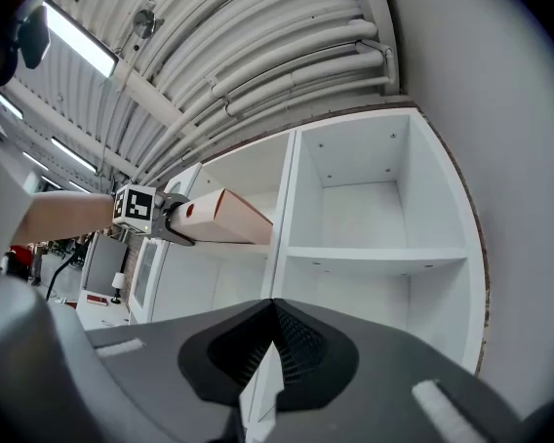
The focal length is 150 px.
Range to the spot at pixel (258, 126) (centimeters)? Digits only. 102.9
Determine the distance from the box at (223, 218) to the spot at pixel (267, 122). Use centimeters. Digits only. 106.4
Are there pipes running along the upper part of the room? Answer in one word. Yes
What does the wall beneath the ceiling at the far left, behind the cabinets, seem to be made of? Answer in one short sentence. It seems to be made of brick.
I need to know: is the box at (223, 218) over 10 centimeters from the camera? Yep
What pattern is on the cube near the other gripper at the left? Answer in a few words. Black and white square marker
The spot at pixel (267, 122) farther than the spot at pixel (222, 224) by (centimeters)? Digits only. 77.0
